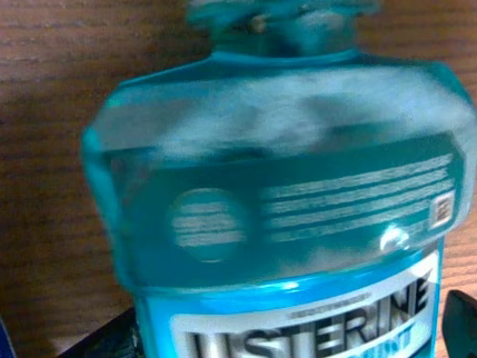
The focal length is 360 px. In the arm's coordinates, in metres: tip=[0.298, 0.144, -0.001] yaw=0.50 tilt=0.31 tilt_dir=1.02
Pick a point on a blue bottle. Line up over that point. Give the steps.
Blue bottle: pixel (282, 155)
Spot straight below the gripper: (285, 330)
Error right in the image: about -0.005 m
Error up in the image: about 0.049 m
Image right, in the arm's axes = (cos(yaw), sin(yaw)) = (cos(0.50), sin(0.50)) = (0.878, 0.479)
Image up, in the arm's axes = (-sin(yaw), cos(yaw)) = (-0.479, 0.878)
Move = error right * image right + error up * image up = -0.005 * (0.878, 0.479) + 0.049 * (-0.479, 0.878) = (-0.028, 0.041) m
Target = tip + move = (0.298, 0.144) + (-0.028, 0.041) = (0.270, 0.185) m
Distance to move = sqrt((-0.028)^2 + 0.041^2) = 0.050 m
Already lined up (within 0.02 m)? 0.050 >= 0.02, so no
